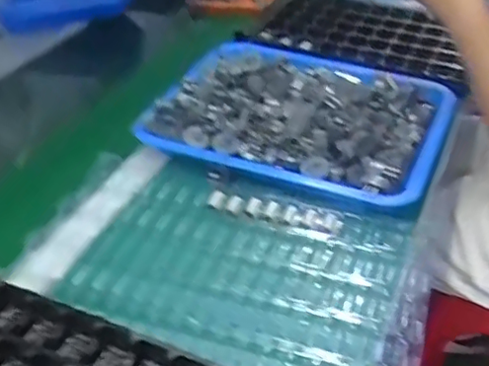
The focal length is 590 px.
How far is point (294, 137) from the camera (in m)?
0.67
